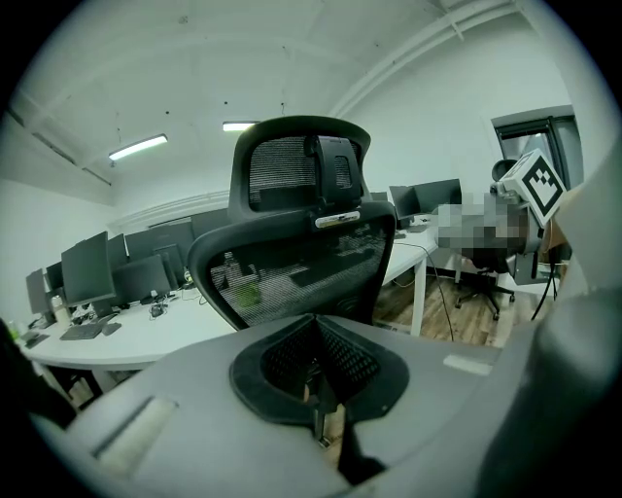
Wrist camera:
Operator: hey which is further back, the spot at (190, 316) or the spot at (263, 242)
Robot: The spot at (190, 316)
Operator: please estimate depth for the spot at (210, 137)
(Unit: centimeters) Roughly is fine. Say it as you would aloud.
Robot: Two hundred nine centimetres
Operator: What's the camera depth reading for the spot at (194, 191)? (Unit: centimeters) Roughly is fine. Say it as you would aloud.
Robot: Two hundred forty-eight centimetres
